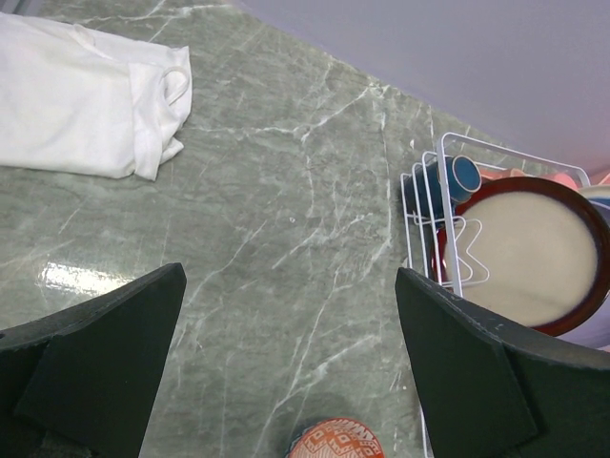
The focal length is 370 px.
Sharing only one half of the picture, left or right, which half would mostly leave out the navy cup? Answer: left
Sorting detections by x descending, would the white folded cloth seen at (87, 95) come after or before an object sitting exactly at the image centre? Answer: after
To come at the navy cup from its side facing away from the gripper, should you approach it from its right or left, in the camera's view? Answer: right
